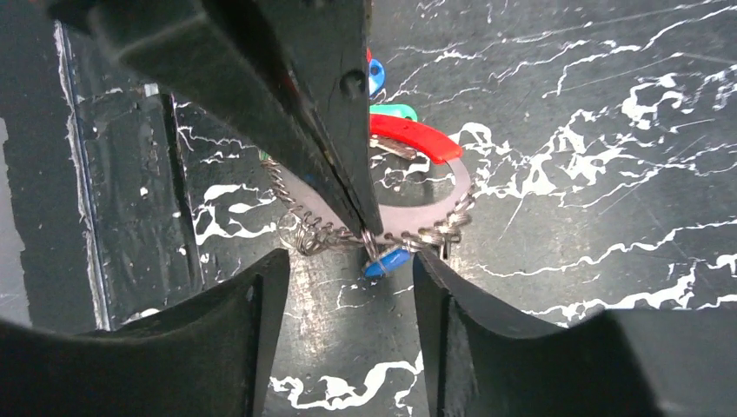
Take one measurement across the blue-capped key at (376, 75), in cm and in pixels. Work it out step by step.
Real size: about 2.2 cm
Endpoints: (376, 60), (376, 92)
Size in pixels = 92 - 60 = 32 px
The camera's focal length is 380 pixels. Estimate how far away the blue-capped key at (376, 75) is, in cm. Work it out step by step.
Depth = focal length * real size / size in pixels = 380 * 2.2 / 32 = 26.1 cm
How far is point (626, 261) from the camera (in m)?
0.25
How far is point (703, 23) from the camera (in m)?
0.26
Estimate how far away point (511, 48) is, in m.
0.26
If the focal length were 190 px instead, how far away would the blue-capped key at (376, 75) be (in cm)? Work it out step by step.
Depth = focal length * real size / size in pixels = 190 * 2.2 / 32 = 13.1 cm
